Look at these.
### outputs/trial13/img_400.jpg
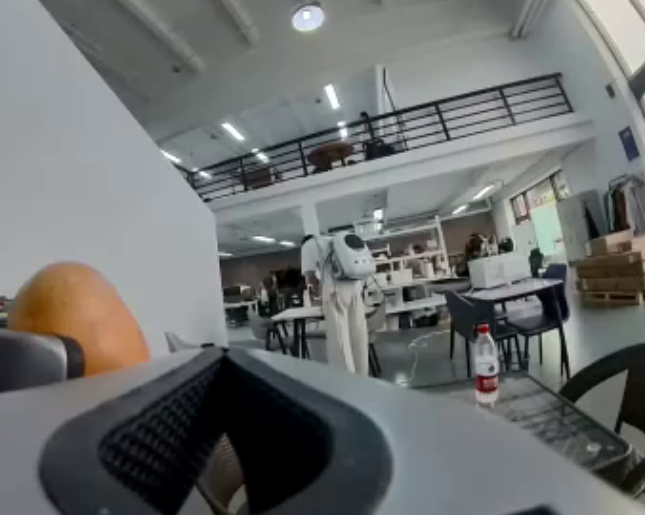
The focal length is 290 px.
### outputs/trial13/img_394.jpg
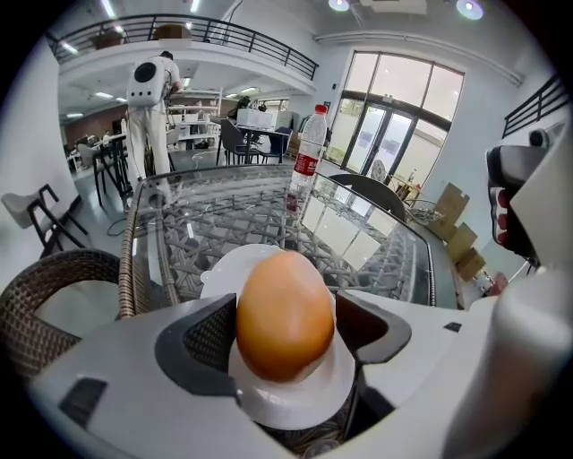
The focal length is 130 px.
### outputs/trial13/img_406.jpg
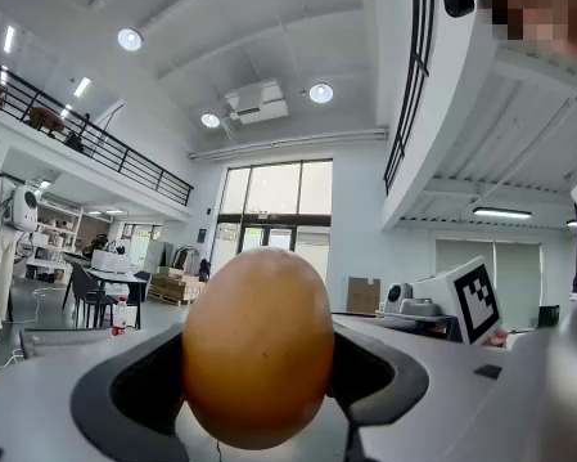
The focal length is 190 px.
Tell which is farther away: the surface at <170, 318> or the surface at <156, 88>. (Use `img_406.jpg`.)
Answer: the surface at <156, 88>
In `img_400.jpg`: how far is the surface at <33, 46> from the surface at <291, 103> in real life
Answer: approx. 5.7 m
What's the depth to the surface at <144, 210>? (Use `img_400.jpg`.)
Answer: approx. 2.0 m
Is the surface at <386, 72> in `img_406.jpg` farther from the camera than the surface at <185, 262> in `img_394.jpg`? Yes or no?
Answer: yes
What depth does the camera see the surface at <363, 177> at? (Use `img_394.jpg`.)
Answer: approx. 0.7 m
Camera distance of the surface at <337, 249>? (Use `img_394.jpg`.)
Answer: approx. 0.2 m
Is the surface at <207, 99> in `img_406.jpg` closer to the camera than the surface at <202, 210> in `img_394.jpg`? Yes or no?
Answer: no
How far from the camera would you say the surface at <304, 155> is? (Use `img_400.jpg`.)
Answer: approx. 5.0 m
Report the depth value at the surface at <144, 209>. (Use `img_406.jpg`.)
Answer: approx. 4.7 m
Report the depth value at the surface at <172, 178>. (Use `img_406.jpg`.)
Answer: approx. 5.1 m
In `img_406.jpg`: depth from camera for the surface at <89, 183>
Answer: approx. 2.9 m
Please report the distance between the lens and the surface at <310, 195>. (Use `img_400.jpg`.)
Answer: approx. 4.7 m
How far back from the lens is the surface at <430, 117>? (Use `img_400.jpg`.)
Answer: approx. 4.7 m
